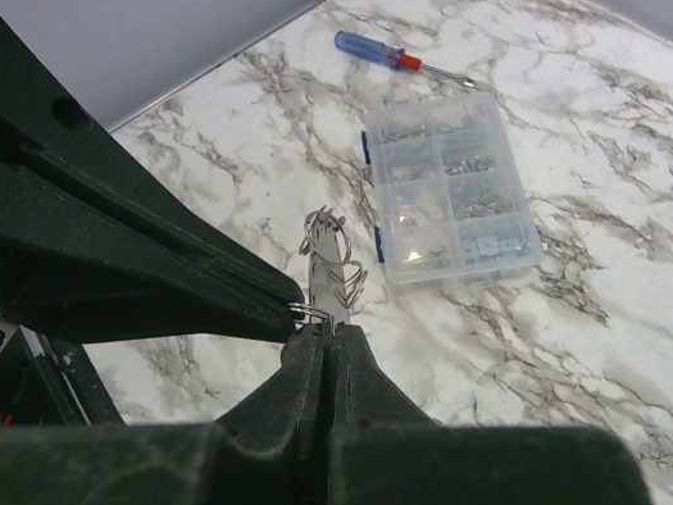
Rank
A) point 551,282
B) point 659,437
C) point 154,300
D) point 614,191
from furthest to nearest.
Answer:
point 614,191 > point 551,282 > point 659,437 > point 154,300

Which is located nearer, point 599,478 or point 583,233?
point 599,478

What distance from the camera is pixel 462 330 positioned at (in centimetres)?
43.8

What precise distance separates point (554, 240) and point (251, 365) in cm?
30.5

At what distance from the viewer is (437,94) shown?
58.4cm

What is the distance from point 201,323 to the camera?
0.15m

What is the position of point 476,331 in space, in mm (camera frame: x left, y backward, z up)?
(-123, -435, -69)

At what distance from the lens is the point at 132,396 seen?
1.504ft

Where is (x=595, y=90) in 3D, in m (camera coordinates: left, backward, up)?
(-0.289, -0.552, 0.181)

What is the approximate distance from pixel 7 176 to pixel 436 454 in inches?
4.81

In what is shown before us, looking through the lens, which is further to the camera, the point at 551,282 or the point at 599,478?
the point at 551,282

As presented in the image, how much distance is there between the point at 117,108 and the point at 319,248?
59.9 centimetres

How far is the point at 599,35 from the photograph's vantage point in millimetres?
593

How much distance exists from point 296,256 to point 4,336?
1.150ft

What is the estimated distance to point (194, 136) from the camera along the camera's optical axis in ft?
2.01

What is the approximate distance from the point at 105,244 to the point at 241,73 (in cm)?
57.8

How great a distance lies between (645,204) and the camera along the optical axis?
471 millimetres

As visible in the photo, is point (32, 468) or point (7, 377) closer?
point (32, 468)

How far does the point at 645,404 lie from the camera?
1.253 feet

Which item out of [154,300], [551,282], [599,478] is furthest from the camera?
[551,282]

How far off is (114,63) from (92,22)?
54 millimetres

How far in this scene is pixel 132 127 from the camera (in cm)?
63.8

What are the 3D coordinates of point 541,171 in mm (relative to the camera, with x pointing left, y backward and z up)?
(-211, -509, 84)
